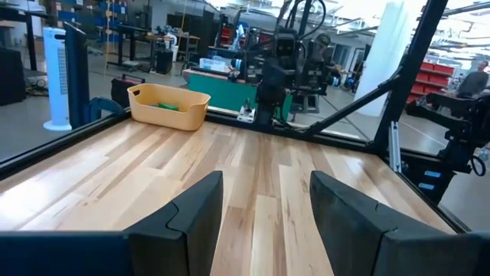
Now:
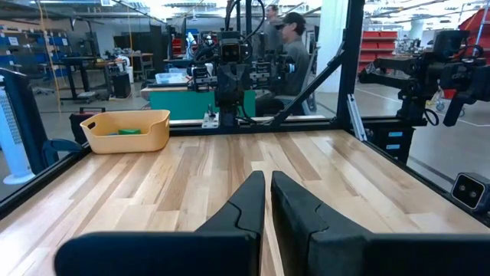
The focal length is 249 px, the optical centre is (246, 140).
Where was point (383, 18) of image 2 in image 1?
[442, 51]
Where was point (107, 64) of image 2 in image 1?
[156, 39]
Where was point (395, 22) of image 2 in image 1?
[454, 58]
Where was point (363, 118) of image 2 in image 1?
[401, 149]
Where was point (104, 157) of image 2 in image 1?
[141, 125]
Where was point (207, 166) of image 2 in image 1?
[235, 158]
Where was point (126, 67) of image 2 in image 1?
[172, 46]
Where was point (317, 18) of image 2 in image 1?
[370, 37]
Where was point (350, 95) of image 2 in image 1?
[394, 122]
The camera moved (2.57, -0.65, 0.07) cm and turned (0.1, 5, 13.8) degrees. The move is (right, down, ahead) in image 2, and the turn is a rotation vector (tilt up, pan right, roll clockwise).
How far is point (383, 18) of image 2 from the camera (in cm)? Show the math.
In image 1: (442, 51)
Lens distortion: small
Without the rotation = (442, 51) rotated by (-0.1, -5, -13.8) degrees = (384, 17)
Disparity in x = 384 - 383 = 1 px, too small to triangulate
Depth by eye: about 381.0 cm
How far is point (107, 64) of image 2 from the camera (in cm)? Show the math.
In image 1: (156, 39)
Lens distortion: small
Without the rotation = (156, 39) rotated by (-0.1, -5, -13.8) degrees = (108, 63)
Disparity in x = 108 - 107 = 1 px, too small to triangulate
Depth by eye: about 411.5 cm
